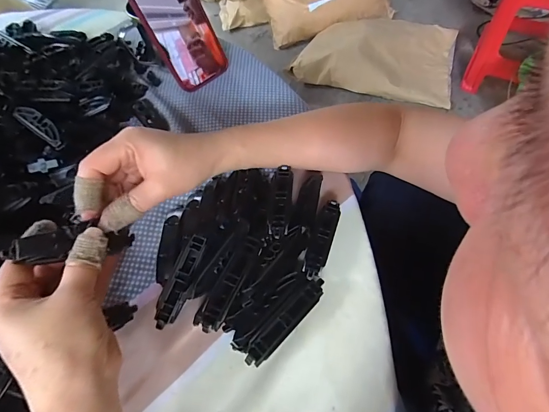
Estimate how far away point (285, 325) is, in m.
0.28
